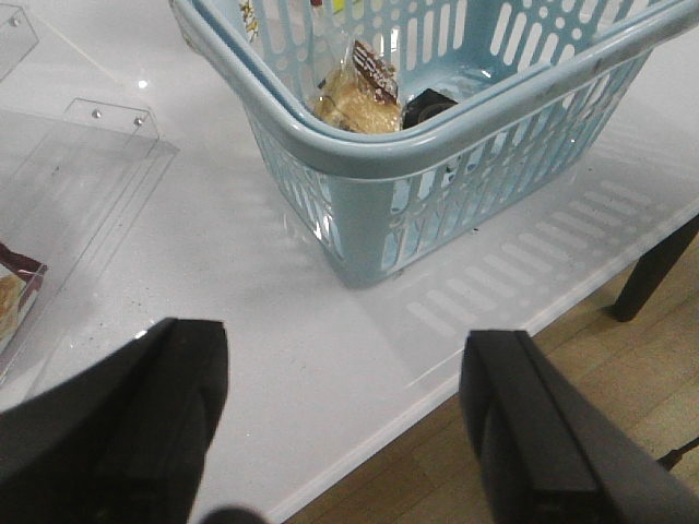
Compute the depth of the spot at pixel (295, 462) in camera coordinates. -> 35.3 centimeters
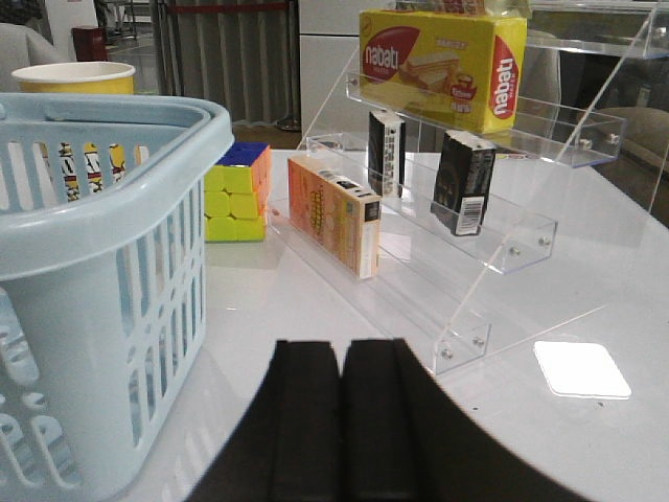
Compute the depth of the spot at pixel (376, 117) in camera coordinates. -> 48.6 centimeters
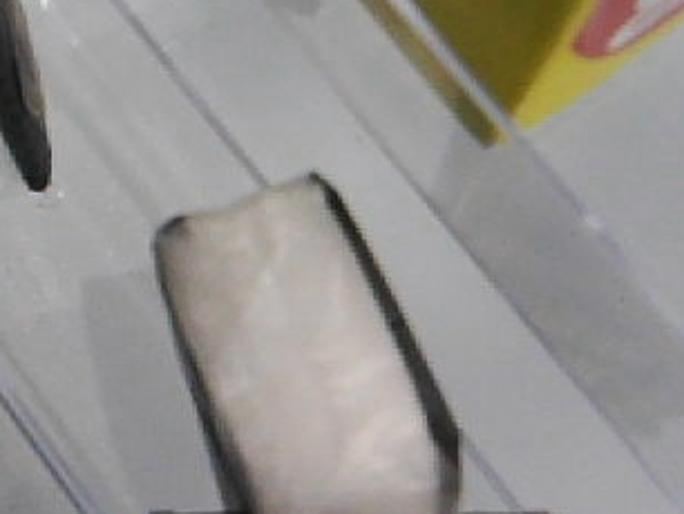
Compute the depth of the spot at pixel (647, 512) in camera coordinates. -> 27.9 centimeters
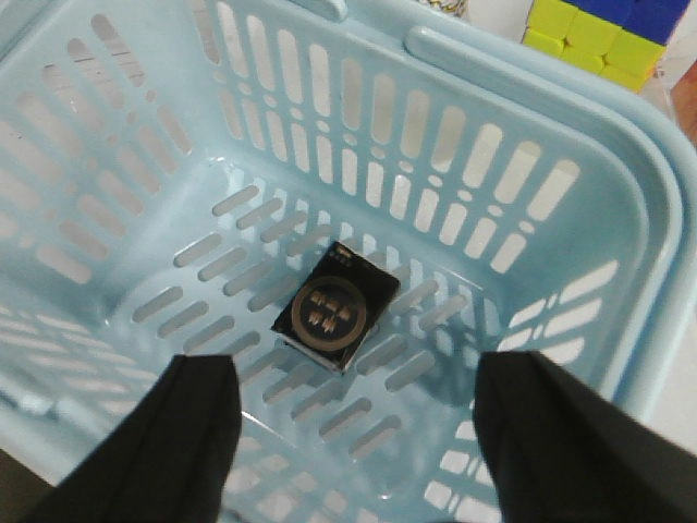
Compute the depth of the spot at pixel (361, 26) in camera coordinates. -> 24.8 centimeters
